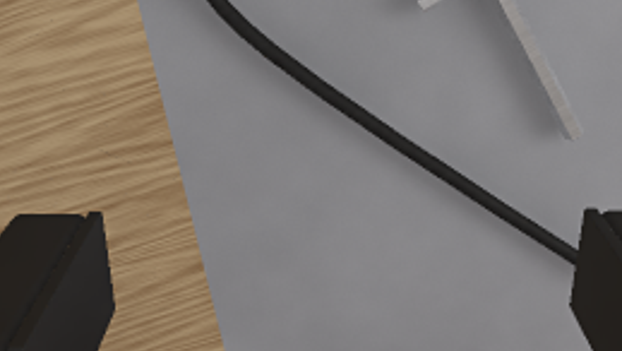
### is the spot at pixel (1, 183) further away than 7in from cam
yes

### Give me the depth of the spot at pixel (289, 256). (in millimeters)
roughly 282mm

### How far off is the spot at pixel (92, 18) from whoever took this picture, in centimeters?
roughly 24.2cm

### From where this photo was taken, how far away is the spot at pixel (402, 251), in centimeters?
roughly 28.1cm

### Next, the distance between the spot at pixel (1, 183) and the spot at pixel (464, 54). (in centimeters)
roughly 18.0cm

